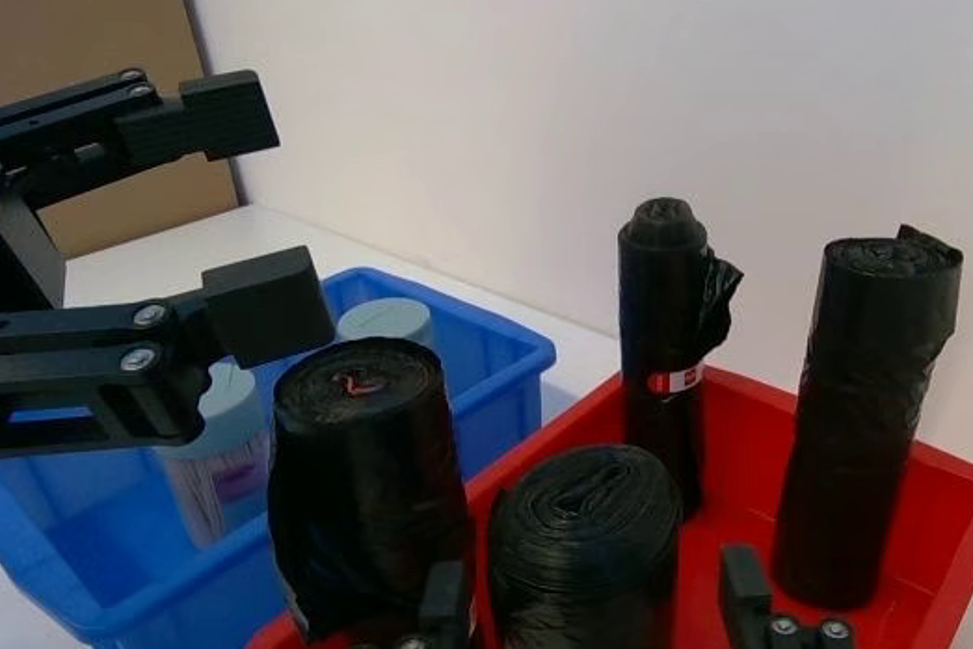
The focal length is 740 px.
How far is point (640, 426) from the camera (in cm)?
34.0
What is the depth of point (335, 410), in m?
0.185
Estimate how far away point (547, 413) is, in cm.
47.0
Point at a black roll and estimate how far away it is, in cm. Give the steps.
Position in the image: (884, 320)
Endpoints: (799, 404), (916, 425)
Apparent size = √((916 - 799)² + (425 - 404)²) = 119 px
Physical size ≈ 4.3 cm
Depth = focal length · physical size / apparent size = 740 · 4.3 / 119 = 26.7 cm
